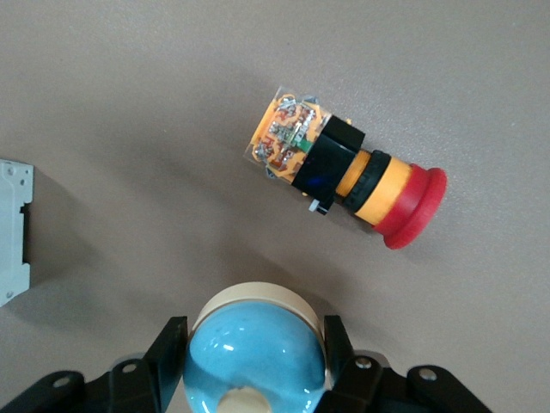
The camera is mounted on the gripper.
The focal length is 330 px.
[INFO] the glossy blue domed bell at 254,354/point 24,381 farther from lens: point 24,381
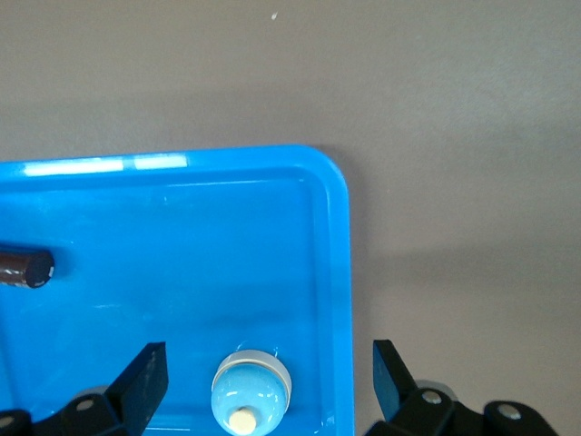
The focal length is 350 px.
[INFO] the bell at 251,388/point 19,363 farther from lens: point 19,363
